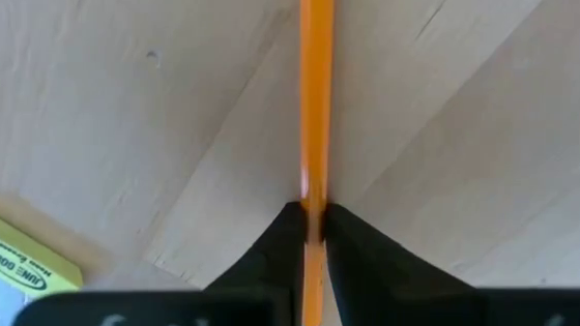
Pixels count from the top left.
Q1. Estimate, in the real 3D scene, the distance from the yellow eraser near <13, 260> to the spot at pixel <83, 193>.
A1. Approx. 4.2 cm.

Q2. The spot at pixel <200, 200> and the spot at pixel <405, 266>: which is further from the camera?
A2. The spot at pixel <200, 200>.

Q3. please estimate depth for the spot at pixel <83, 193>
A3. Approx. 10.3 cm.

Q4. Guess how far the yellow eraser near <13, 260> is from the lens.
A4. Approx. 11.3 cm.

